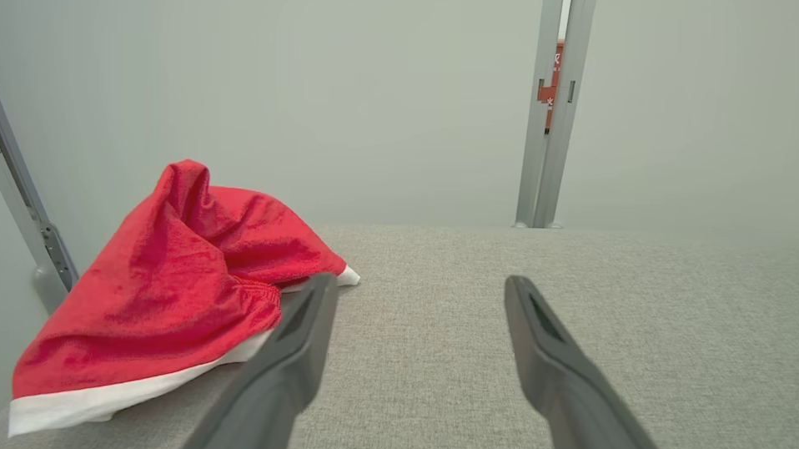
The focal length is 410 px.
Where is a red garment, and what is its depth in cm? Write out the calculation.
Pixel: (176, 295)
Edge pixels: (14, 398), (285, 207)
Size in pixels = sqrt((285 - 14)^2 + (398 - 207)^2) = 332 px
Physical size ≈ 20.4 cm
Depth = focal length * physical size / size in pixels = 410 * 20.4 / 332 = 25.2 cm
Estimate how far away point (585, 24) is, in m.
0.635
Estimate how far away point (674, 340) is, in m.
0.291
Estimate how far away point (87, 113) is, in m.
0.726
